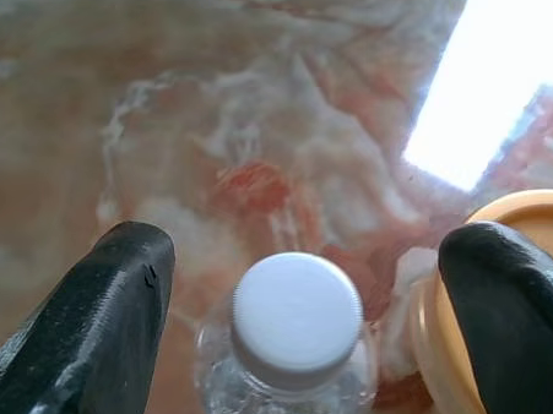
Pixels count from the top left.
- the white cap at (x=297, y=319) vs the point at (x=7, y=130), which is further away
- the point at (x=7, y=130)
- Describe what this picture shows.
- Two black gripper fingers reach over a glossy marbled surface toward a clear bottle with a white cap, with an orange round-rimmed object at the right edge.
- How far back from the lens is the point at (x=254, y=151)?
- 30.5 cm
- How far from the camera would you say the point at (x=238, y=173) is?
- 29.5 cm
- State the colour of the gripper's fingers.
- The gripper's fingers are black.
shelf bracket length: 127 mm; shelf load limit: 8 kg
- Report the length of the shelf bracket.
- 127 mm
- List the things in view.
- In view are a capped clear bottle, two gripper fingers, a round-rimmed object and a marbled surface with a bright reflection.
